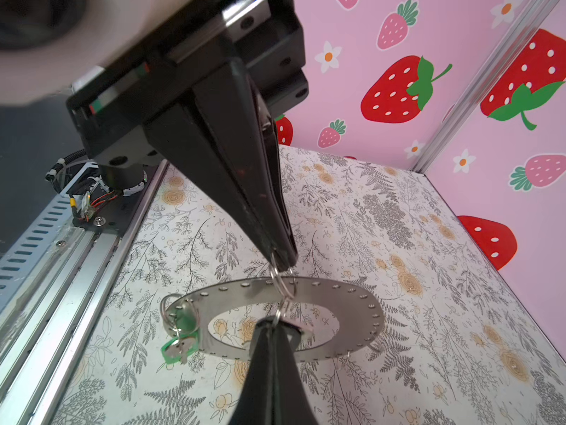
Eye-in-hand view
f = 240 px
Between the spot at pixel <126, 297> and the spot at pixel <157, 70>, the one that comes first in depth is the spot at pixel <157, 70>.
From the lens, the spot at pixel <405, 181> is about 69.5 centimetres away.
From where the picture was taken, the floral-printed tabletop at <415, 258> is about 49.1 centimetres away.
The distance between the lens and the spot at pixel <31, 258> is 29.2 centimetres.
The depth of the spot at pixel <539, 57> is 53.6 centimetres.
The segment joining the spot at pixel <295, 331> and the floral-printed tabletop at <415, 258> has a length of 46.1 centimetres.
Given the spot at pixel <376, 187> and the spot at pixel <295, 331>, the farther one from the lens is the spot at pixel <376, 187>.
